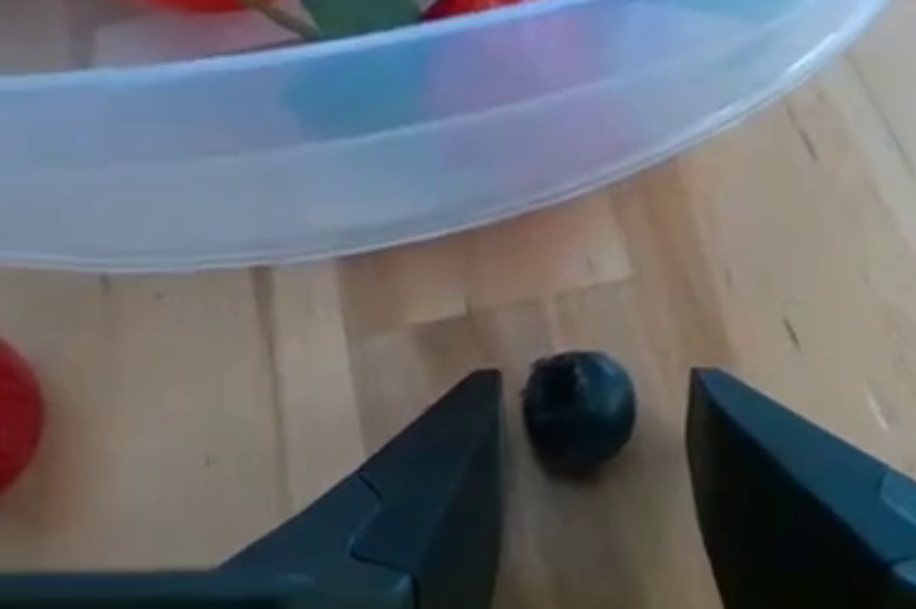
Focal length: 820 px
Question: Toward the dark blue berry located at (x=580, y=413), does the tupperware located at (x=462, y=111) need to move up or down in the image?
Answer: down

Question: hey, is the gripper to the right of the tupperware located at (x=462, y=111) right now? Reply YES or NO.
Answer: YES

